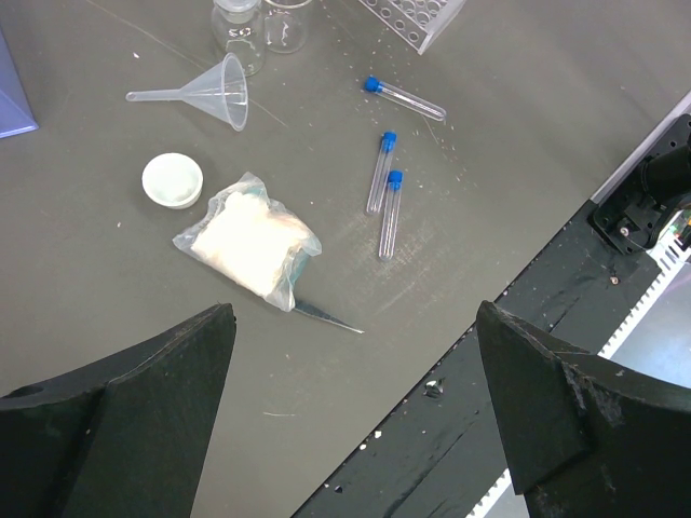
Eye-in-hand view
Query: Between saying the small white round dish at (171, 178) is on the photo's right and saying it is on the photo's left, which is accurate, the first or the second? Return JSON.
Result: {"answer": "the second"}
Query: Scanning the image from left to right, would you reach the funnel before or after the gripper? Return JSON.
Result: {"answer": "before"}
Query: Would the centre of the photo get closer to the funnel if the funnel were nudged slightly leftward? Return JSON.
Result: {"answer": "no"}
